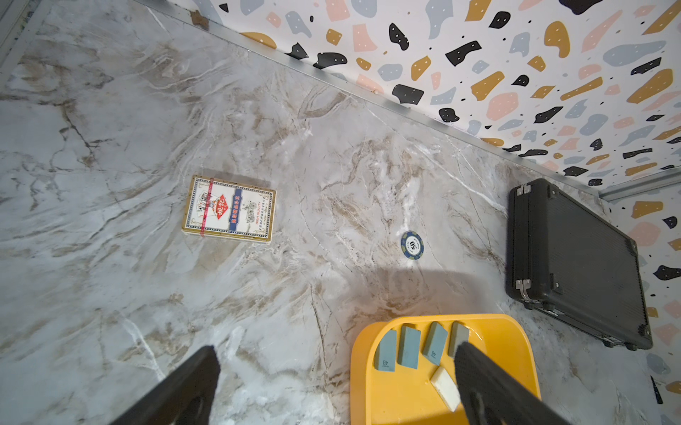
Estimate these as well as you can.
| range to the card pack @ (228,209) from gripper tips | 21.0cm |
